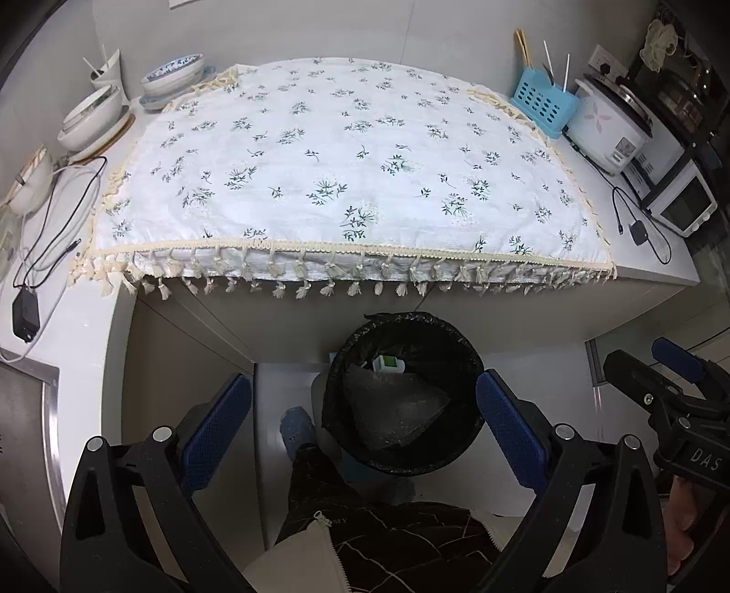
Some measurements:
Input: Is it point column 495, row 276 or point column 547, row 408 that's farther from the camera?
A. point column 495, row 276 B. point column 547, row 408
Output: B.
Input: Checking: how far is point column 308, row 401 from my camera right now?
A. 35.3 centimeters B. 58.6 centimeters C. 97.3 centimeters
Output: C.
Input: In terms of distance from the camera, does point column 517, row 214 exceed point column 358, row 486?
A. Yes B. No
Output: B.
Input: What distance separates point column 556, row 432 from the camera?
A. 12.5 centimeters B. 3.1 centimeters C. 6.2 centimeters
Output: C.
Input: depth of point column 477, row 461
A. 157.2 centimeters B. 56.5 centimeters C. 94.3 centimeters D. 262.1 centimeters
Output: C.
